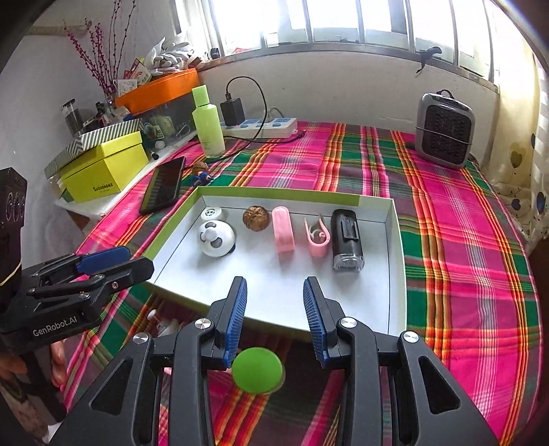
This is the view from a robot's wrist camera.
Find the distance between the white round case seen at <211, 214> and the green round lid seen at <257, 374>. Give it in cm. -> 18.2
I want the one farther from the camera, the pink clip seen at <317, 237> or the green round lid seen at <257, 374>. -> pink clip
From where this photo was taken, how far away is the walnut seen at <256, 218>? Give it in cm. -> 22.4
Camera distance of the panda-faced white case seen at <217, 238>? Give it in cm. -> 21.5
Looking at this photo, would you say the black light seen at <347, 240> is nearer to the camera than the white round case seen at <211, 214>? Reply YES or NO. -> YES
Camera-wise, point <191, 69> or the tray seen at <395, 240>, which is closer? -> tray seen at <395, 240>
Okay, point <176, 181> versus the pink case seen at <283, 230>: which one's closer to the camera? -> pink case seen at <283, 230>
